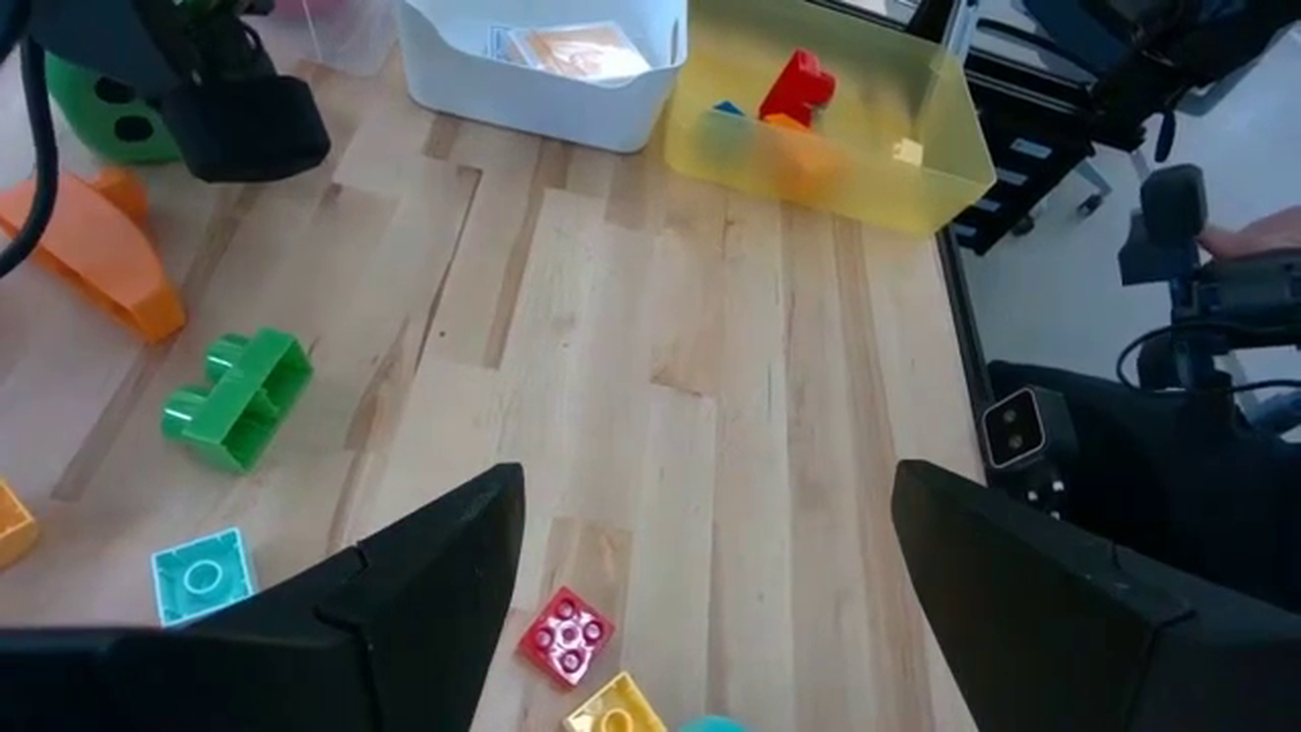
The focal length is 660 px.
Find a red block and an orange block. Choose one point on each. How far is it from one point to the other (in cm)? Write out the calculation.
Red block: at (566, 637), depth: about 29.6 cm
Orange block: at (96, 251), depth: about 31.7 cm
Gap in the image plane: about 29.3 cm
Depth gap = 31.7 - 29.6 = 2.1 cm
Distance = sqrt(gap in the image plane^2 + depth gap^2) = sqrt(29.3^2 + 2.1^2) = 29.4 cm
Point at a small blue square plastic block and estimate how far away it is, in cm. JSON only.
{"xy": [206, 580], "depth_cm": 26.8}
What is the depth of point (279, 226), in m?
0.388
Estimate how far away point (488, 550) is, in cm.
8.9
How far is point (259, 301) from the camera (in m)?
0.360
